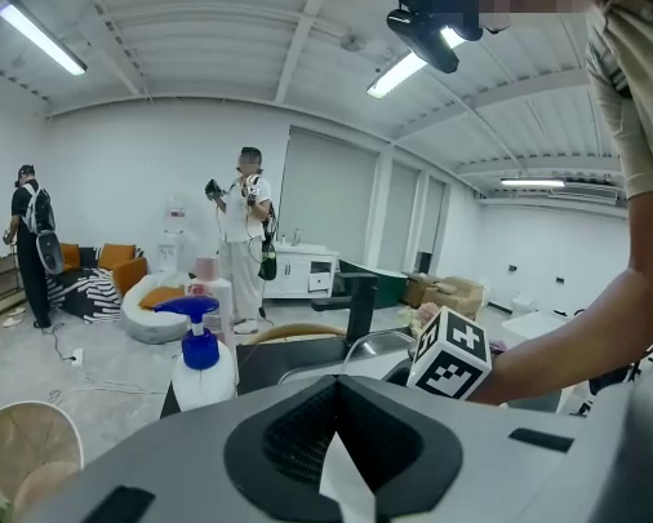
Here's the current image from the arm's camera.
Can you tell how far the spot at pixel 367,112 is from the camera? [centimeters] 250.3 cm.
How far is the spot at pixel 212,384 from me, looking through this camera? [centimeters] 12.6 cm.
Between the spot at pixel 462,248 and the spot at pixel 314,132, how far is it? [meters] 4.174 m.
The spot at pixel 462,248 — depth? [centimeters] 421.6 cm.
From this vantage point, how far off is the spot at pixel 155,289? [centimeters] 160.3 cm.
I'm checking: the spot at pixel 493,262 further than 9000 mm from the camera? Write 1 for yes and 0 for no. 0
